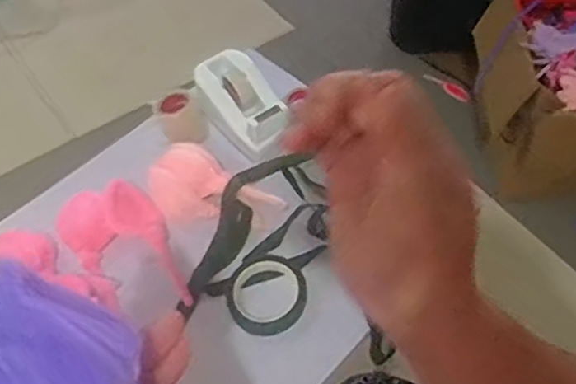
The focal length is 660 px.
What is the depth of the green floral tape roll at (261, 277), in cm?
48.8
